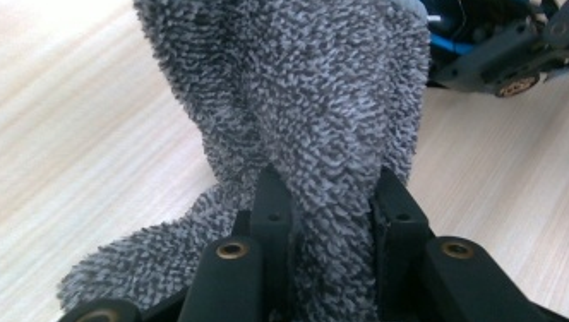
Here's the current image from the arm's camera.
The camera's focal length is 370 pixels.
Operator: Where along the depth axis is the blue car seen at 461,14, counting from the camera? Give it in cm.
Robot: 15.5 centimeters.
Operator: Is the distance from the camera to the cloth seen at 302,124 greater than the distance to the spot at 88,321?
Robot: Yes.
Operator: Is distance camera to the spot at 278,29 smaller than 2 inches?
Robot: No.
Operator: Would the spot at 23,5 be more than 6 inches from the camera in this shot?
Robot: Yes.
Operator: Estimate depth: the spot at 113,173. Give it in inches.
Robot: 7.3 inches.
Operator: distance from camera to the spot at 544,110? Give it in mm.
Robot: 235 millimeters.
